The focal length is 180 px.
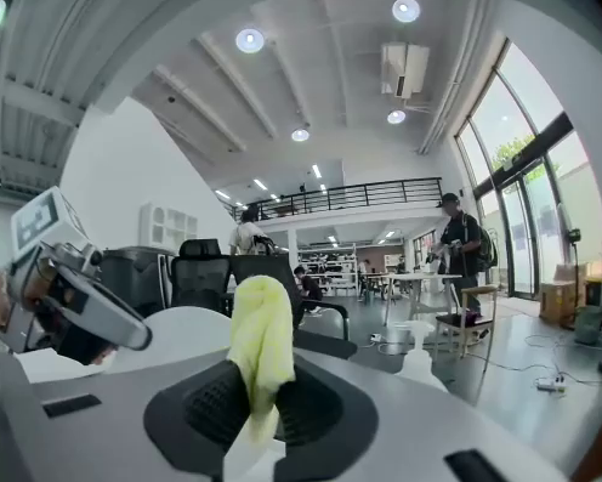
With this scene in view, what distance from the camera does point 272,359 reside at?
73 millimetres

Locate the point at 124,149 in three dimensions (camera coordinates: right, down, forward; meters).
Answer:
(-2.290, -1.309, 1.640)

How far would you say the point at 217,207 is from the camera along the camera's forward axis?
3.653 m

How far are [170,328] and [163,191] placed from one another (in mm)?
3112

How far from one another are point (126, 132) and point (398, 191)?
21.730ft

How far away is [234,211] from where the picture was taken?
263.81 inches

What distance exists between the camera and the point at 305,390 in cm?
6.6

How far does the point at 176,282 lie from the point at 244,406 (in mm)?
1429

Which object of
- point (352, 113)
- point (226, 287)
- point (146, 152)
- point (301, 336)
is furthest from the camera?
point (352, 113)

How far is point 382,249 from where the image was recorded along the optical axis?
22.905ft

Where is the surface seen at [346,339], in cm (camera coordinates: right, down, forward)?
(28.1, 56.6, 98.7)

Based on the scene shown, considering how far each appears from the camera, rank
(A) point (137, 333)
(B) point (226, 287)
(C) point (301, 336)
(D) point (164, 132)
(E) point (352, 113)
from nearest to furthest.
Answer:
(A) point (137, 333) → (C) point (301, 336) → (B) point (226, 287) → (D) point (164, 132) → (E) point (352, 113)

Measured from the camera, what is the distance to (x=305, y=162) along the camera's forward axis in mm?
6204

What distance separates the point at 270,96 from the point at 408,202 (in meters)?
5.166

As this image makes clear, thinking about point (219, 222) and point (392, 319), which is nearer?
point (392, 319)

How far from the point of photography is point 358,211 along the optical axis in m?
5.607

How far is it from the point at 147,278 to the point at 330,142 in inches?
258.88

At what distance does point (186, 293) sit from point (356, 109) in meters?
6.547

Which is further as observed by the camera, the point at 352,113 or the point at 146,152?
the point at 352,113

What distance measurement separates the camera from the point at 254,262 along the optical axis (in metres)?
1.123

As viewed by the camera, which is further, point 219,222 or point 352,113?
point 352,113

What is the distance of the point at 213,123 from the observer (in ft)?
16.020

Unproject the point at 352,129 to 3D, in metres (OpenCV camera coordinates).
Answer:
(1.866, -3.837, 5.881)
